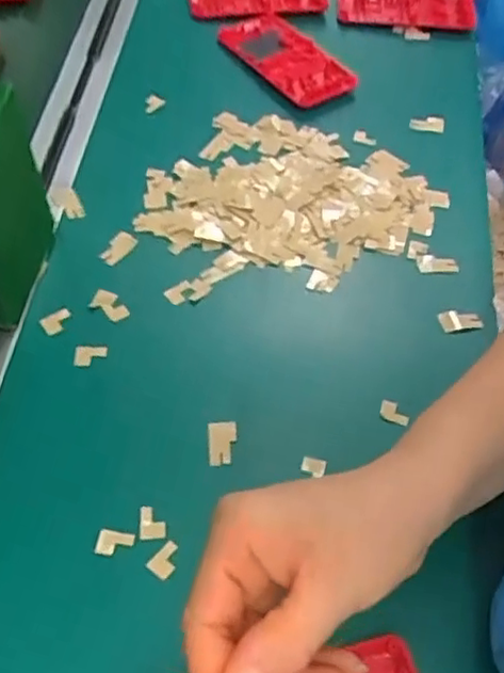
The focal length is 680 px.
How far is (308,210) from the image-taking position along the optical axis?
0.496m

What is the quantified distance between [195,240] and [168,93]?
0.159m

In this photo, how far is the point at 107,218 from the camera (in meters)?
0.502

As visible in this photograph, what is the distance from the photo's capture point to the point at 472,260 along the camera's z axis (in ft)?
1.579

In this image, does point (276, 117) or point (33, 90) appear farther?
point (33, 90)

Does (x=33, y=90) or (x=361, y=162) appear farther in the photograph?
(x=33, y=90)

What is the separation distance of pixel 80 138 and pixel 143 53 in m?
0.098

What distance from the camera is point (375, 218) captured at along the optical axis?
1.632 ft

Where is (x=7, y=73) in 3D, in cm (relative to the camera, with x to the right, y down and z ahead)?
(-20.8, -22.1, 62.7)

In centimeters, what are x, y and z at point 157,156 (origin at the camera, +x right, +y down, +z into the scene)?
(-7.2, -13.5, 54.6)

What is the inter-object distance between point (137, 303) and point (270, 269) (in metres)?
0.091

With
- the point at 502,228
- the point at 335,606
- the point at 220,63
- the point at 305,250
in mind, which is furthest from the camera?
the point at 502,228

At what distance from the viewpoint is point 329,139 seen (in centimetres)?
54.9

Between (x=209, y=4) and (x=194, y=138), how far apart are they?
163 mm

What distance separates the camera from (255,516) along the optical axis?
228 mm

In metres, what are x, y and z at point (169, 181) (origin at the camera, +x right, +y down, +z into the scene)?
(-0.059, -0.110, 0.515)

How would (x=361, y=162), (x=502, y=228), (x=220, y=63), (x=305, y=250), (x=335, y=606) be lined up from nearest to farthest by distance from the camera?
(x=335, y=606), (x=305, y=250), (x=361, y=162), (x=220, y=63), (x=502, y=228)

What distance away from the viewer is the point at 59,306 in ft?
1.450

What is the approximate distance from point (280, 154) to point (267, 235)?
90 millimetres

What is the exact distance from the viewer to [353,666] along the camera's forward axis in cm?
22.7

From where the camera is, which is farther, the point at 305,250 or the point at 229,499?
the point at 305,250

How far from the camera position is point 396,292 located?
1.530ft

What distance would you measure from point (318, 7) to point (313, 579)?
573mm
